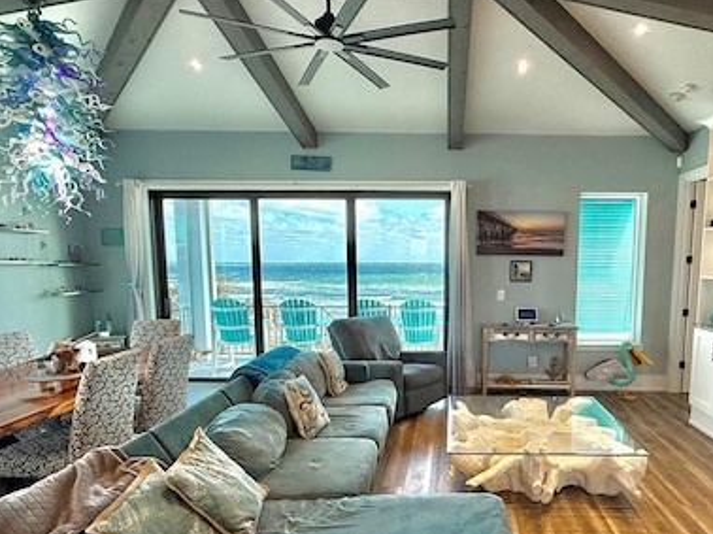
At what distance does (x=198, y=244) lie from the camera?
6030mm

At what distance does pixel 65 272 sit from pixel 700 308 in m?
6.37

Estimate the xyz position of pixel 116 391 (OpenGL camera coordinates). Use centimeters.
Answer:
(-118, -66, -266)

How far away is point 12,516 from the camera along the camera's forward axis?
146 centimetres

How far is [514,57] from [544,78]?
41 cm

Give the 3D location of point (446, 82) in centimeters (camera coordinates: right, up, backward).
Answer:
(87, 166, -445)

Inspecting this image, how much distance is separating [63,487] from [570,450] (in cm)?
229

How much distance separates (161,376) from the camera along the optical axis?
321 centimetres

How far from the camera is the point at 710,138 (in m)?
3.71

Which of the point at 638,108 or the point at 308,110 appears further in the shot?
the point at 308,110

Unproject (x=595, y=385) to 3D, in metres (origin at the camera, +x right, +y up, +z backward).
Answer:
(2.69, -1.33, -4.79)

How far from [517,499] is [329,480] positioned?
1226mm

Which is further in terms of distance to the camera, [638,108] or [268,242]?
[268,242]

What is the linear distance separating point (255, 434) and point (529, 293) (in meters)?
3.64

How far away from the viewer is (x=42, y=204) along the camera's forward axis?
548 centimetres

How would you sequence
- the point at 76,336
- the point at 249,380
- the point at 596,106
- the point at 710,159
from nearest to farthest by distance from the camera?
the point at 249,380 < the point at 710,159 < the point at 596,106 < the point at 76,336

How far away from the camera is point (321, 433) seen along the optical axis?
2836 millimetres

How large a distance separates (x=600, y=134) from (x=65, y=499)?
17.2 feet

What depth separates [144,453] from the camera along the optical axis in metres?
1.98

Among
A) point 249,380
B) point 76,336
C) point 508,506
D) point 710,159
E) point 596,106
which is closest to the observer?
point 508,506

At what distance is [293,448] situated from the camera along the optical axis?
2598mm

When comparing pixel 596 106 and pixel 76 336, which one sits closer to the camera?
pixel 596 106

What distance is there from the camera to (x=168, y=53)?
4645mm
